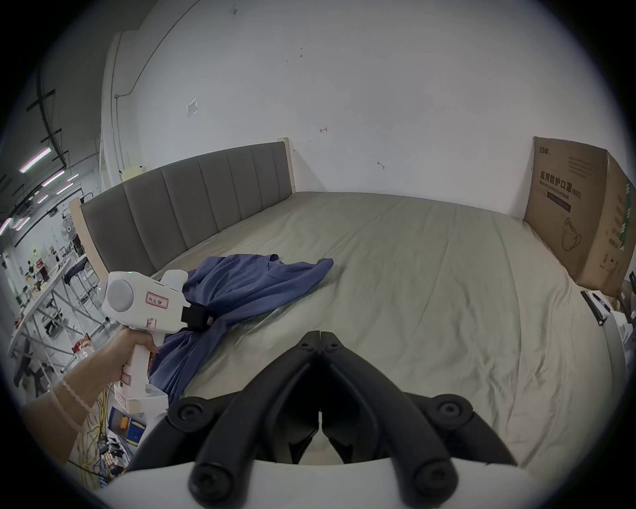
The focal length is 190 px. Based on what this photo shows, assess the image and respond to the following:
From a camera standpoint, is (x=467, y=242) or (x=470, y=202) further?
(x=470, y=202)

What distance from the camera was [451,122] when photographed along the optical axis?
0.630 metres

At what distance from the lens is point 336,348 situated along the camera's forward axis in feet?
0.281

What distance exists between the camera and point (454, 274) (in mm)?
374

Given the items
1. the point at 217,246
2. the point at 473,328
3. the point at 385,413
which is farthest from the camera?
the point at 217,246

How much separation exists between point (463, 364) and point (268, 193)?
1078 millimetres

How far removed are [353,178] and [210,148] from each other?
1389mm

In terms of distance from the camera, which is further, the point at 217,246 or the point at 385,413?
the point at 217,246

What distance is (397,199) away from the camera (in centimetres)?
89.2

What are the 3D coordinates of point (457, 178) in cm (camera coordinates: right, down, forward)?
(73.9, -40.1, 76.2)

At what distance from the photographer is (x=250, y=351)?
0.908 ft

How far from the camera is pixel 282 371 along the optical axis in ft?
0.227

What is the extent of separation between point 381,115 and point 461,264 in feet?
2.815

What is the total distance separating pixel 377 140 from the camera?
2.863ft

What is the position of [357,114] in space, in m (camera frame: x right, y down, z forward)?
(0.220, -0.771, 0.832)

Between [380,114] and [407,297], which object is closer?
[407,297]

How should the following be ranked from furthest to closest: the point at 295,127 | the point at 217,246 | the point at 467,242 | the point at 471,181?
the point at 295,127 > the point at 471,181 > the point at 217,246 > the point at 467,242

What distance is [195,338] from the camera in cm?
26.8

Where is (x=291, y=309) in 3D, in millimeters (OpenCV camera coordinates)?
(-51, 105, 352)

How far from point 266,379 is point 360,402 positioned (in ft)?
0.124

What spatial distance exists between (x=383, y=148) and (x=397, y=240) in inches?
25.54

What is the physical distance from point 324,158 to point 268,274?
3.029 feet

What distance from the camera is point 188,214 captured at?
2.038ft
